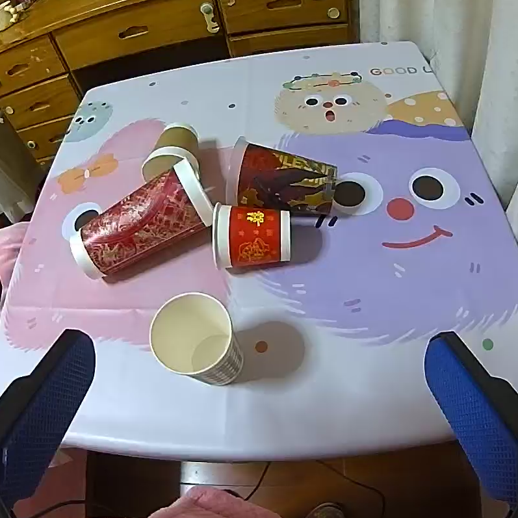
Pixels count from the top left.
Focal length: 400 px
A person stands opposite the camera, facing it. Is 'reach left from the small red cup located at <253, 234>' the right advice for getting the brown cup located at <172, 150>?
no

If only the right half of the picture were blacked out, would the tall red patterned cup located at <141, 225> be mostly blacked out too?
no

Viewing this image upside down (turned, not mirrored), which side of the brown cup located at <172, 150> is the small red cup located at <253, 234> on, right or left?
left

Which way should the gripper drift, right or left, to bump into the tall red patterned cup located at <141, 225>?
left

